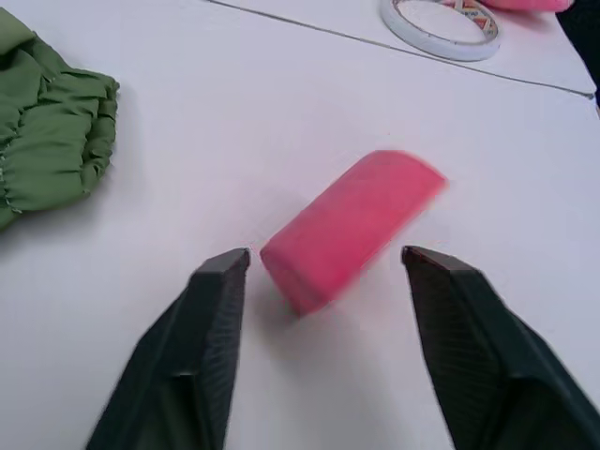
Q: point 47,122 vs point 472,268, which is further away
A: point 47,122
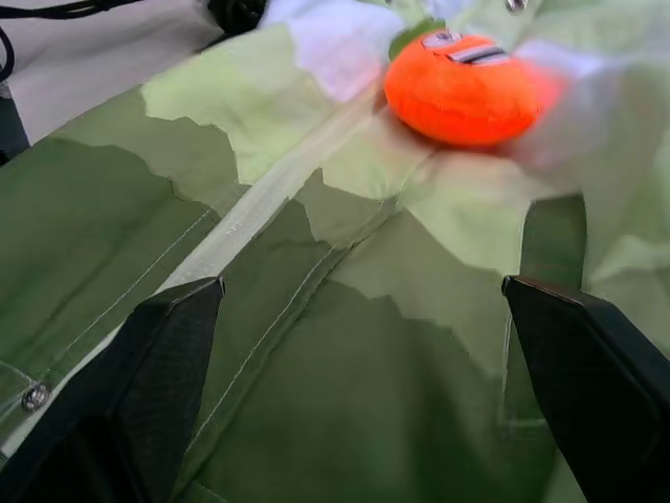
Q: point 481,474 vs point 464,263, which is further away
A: point 464,263
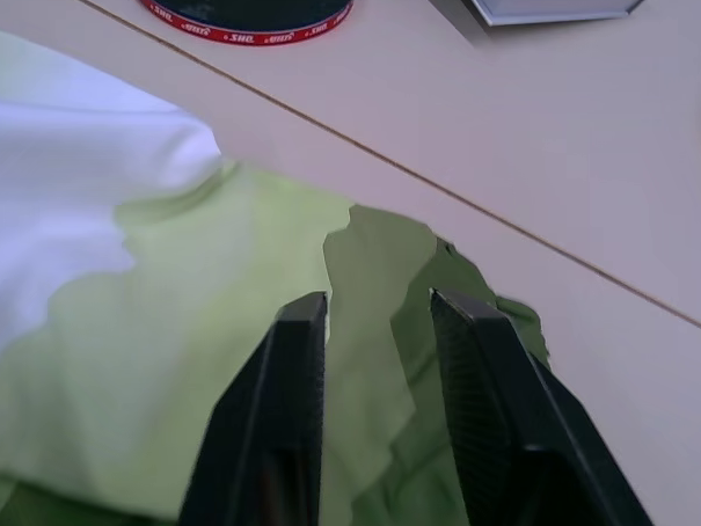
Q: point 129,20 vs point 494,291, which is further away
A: point 129,20
